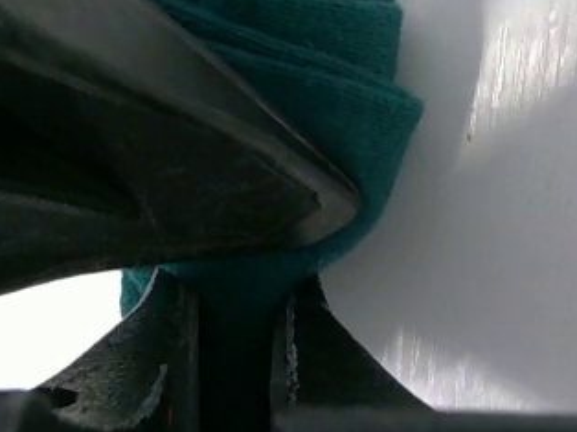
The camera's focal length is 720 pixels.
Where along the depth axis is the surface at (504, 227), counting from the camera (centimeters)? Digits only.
13.1
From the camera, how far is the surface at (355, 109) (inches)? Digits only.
4.2
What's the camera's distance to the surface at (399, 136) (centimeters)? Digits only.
11.7
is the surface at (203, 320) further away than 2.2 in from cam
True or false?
True
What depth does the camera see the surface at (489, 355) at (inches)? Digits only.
5.5
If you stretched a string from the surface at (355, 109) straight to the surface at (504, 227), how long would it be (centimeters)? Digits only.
4.1
